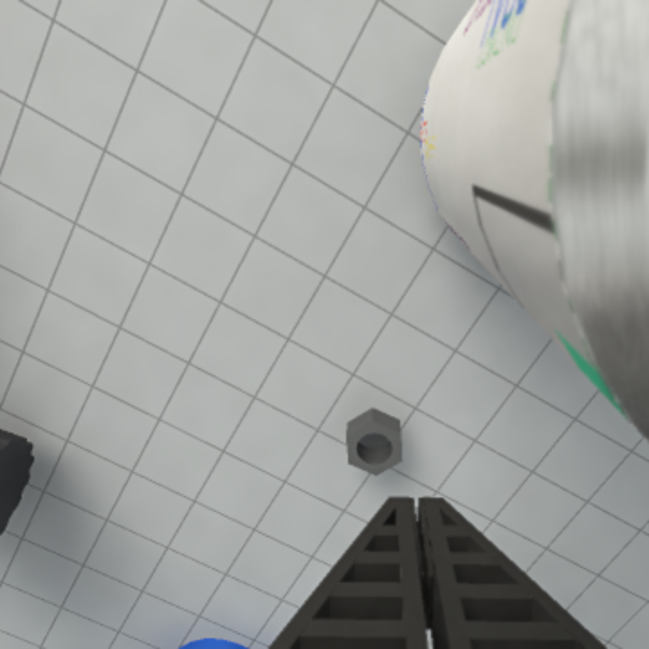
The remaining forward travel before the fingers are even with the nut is 4 cm.
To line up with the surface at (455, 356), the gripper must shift right.
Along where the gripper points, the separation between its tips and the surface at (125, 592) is 5 cm.
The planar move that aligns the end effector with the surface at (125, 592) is 10 cm left and 7 cm down.
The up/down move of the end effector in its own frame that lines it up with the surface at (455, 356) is 2 cm up.
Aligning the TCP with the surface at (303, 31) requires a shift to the left.
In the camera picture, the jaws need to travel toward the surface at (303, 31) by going up.
